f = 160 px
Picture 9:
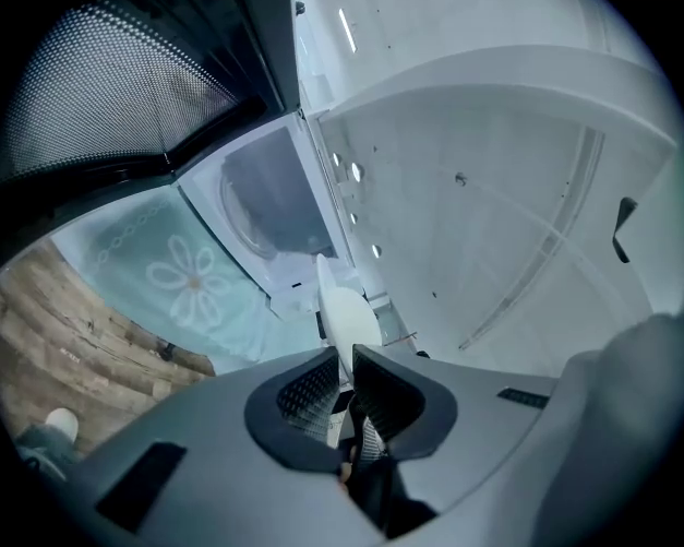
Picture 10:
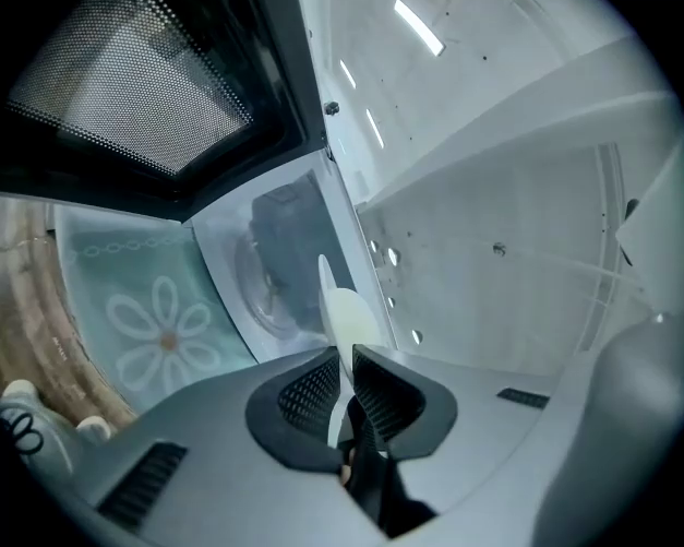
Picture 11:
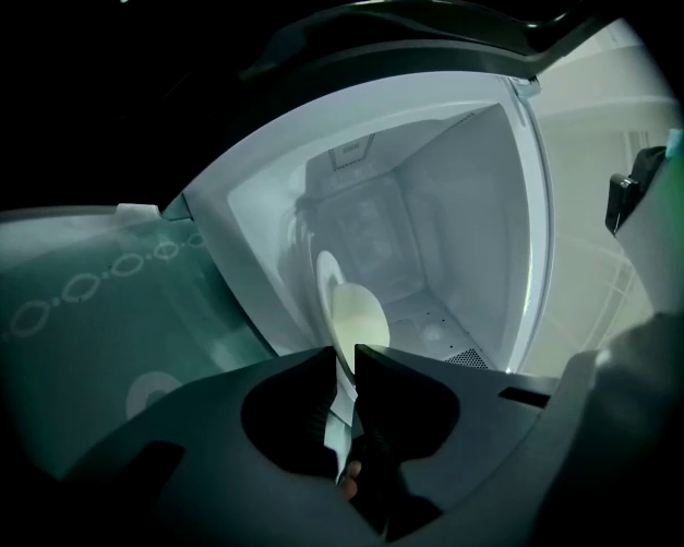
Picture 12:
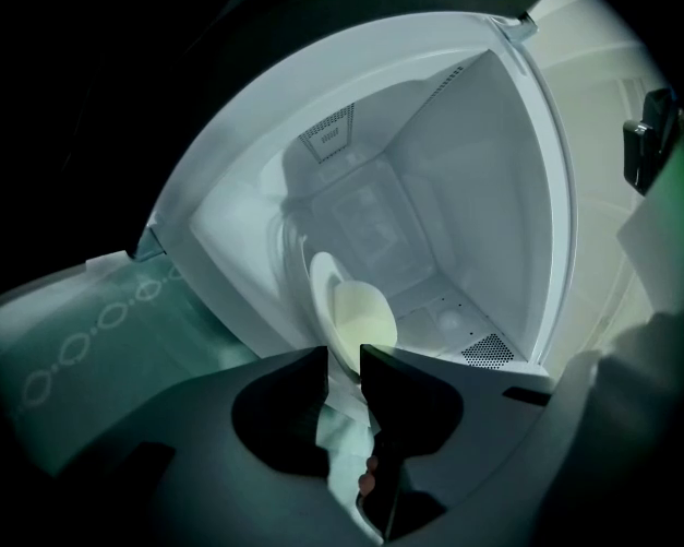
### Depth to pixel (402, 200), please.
11.9 in

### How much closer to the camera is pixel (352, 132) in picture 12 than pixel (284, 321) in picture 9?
12.2 in

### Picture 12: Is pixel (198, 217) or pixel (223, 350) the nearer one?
pixel (198, 217)

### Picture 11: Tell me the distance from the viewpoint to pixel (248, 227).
3.5 in

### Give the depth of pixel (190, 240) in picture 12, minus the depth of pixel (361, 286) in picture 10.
-6.5 in

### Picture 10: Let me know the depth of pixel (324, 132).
5.8 in

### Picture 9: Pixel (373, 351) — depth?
3.8 in

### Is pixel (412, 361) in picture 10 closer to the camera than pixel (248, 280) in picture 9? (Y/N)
Y

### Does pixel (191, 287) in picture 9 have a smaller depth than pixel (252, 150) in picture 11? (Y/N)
N

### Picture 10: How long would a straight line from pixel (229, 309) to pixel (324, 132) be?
11.2 in

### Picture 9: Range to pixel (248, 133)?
7.2 in

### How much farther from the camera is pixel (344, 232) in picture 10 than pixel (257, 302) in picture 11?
4.4 in

